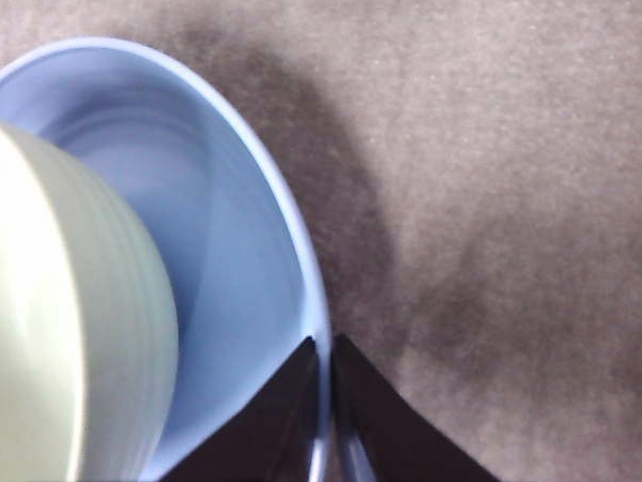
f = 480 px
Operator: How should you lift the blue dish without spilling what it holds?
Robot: Grip its rim firmly and keep it level as you raise it slowly.
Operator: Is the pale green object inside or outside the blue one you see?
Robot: Inside
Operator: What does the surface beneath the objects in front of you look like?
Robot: Plain, greyish-brown and slightly textured
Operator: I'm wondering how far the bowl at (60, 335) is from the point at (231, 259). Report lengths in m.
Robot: 0.070 metres.
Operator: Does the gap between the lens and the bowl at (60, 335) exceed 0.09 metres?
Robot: Yes.
